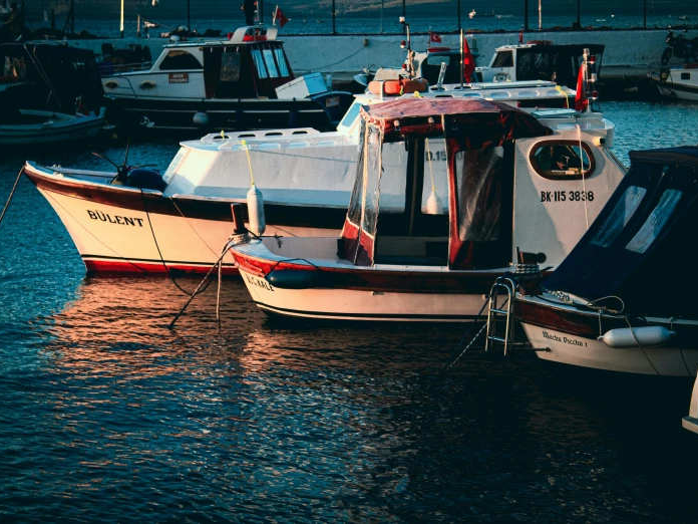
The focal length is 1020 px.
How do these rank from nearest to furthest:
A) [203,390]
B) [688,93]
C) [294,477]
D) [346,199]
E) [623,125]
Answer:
[294,477], [203,390], [346,199], [623,125], [688,93]

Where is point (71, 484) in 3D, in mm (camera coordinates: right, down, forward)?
(-2629, 2106, 9702)

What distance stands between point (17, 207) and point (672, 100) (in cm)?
3298

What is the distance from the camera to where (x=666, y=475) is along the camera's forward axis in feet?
31.7

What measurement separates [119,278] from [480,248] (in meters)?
6.86

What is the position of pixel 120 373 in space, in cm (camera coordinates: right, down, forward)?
(-281, 138, 1259)

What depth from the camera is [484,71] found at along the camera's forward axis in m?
35.3

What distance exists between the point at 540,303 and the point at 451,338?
228 centimetres

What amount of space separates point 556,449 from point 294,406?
2987mm

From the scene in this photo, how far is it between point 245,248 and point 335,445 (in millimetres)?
4493

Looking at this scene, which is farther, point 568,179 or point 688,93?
point 688,93

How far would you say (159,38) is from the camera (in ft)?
173

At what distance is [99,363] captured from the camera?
13.0 metres

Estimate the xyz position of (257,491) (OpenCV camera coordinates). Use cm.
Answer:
(-86, 214, 953)

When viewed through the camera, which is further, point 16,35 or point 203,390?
point 16,35

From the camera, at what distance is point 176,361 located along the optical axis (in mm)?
13011

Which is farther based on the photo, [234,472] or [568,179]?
[568,179]

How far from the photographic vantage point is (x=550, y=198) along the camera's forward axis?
13.5 m

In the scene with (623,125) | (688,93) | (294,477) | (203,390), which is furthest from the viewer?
(688,93)

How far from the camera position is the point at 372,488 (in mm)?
9561

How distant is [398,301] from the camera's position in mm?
13425

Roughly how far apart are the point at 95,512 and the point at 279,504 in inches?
64.5

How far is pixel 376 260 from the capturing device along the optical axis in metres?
13.7
